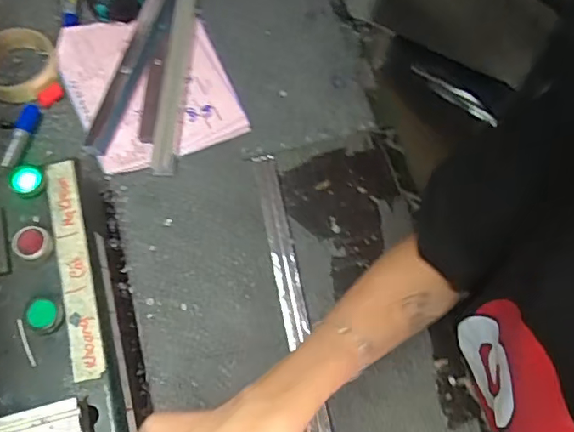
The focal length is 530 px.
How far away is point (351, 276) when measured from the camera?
0.519 m

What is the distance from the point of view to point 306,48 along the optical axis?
622mm

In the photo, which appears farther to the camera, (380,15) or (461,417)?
(380,15)

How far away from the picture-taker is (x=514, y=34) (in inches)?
52.64

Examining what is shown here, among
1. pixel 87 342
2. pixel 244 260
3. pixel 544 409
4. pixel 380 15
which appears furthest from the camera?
pixel 380 15

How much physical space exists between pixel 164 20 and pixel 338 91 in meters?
0.220

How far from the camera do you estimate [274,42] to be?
0.618 metres

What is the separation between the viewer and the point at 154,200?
0.538 metres

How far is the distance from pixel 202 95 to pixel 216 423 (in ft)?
1.246

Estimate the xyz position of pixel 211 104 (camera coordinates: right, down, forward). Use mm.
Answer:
(-82, -121, 582)

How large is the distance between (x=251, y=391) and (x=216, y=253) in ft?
0.666

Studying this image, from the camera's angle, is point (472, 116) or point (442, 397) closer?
point (442, 397)

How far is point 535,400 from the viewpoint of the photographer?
0.983 ft

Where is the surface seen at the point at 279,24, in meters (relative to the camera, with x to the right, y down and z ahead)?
(-0.009, -0.220, 0.627)

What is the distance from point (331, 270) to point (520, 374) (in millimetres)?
226

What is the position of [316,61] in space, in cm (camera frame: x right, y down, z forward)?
(3.3, -17.6, 62.1)

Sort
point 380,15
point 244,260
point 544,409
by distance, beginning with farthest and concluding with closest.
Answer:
point 380,15, point 244,260, point 544,409

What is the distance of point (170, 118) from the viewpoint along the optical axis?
0.576 meters

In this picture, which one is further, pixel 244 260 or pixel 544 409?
pixel 244 260

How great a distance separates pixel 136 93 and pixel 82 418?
0.358m

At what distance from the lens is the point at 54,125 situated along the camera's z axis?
1.852 ft

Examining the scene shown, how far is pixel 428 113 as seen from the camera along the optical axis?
1543mm

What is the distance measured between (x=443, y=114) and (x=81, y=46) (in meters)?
1.147
